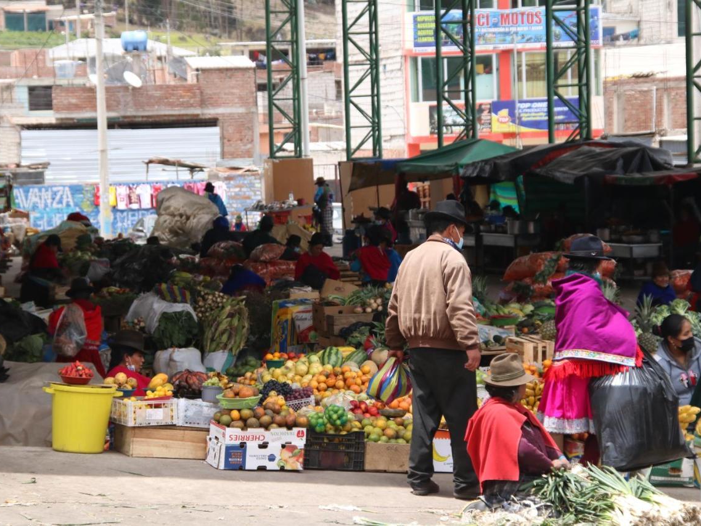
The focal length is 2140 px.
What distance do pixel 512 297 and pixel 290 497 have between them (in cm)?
1099

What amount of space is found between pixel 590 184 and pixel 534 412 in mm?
18823

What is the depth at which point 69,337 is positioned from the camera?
1827 centimetres

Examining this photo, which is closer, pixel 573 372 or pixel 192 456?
pixel 573 372

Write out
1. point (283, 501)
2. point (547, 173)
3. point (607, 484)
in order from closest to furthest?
point (607, 484) < point (283, 501) < point (547, 173)

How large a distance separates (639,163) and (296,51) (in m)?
29.2

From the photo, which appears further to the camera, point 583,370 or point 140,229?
point 140,229

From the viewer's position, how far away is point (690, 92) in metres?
31.9

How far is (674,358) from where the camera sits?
1460 centimetres

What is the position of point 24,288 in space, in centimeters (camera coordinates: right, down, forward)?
(-439, 34, 2880)

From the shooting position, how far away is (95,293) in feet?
87.1

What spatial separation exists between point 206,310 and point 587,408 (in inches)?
416

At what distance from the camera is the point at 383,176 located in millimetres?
44942

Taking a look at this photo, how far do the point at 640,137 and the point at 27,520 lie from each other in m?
66.5

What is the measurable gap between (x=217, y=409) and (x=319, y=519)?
3.53 meters

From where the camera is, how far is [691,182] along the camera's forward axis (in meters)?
34.3

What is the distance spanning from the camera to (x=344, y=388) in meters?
17.0

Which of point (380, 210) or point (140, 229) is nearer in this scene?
point (380, 210)

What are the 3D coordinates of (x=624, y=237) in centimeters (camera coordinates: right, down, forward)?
(453, -43, 3540)

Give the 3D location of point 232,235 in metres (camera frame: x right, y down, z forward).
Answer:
(-2.16, -0.49, 38.89)

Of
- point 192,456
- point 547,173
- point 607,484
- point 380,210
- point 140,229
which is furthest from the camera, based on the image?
point 140,229

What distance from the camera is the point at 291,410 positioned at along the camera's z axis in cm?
1519

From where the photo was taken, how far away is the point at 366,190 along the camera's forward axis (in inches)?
2162
